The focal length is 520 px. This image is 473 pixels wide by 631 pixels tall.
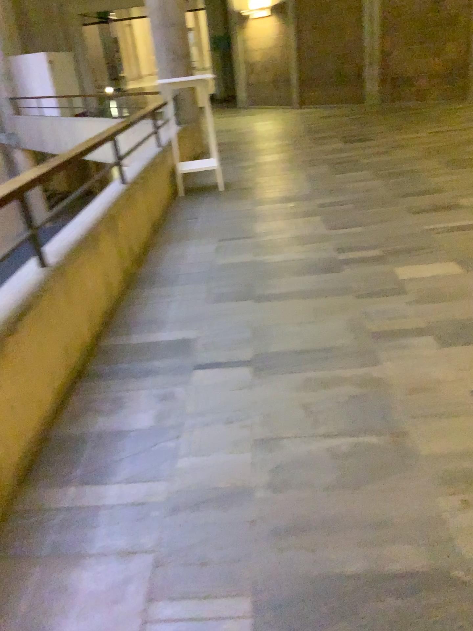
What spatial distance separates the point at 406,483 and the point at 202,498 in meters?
0.71

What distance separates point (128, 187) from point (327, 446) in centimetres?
280

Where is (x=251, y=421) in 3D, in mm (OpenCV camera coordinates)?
(67, 475, 2205)

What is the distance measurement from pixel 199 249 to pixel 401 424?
2.52 m

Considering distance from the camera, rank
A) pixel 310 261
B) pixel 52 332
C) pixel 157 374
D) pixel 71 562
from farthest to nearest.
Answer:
pixel 310 261 → pixel 157 374 → pixel 52 332 → pixel 71 562

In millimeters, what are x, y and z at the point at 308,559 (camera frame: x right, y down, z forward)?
(219, 756, 1578)

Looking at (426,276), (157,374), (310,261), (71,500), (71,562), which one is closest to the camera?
(71,562)

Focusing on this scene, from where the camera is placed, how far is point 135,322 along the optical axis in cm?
313

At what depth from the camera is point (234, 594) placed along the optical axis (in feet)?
4.94

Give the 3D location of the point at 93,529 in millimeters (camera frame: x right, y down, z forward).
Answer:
(-478, 746, 1766)

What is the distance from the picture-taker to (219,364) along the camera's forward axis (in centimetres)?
263

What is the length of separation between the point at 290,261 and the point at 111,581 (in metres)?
2.58

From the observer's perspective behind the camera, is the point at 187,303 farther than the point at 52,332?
Yes

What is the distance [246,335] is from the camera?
2855mm

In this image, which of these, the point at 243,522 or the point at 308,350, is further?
the point at 308,350

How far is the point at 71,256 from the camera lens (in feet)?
9.18

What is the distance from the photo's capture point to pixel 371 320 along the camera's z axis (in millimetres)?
2838

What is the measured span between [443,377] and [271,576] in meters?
1.20

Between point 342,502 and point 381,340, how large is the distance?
1.09m

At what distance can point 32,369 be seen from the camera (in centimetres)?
225

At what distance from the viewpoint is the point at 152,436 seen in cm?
219

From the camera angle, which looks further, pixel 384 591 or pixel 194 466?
pixel 194 466

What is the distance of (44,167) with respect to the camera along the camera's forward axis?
2.53 metres
